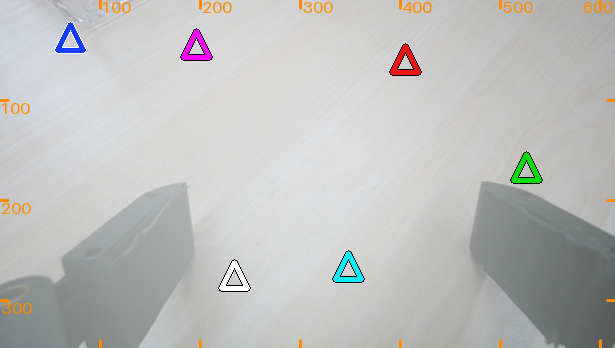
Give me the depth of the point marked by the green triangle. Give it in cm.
11.7
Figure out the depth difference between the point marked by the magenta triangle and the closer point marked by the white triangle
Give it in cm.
4.9
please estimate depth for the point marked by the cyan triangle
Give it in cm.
10.0
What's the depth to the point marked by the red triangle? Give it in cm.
14.4
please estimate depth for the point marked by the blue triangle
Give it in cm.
15.0
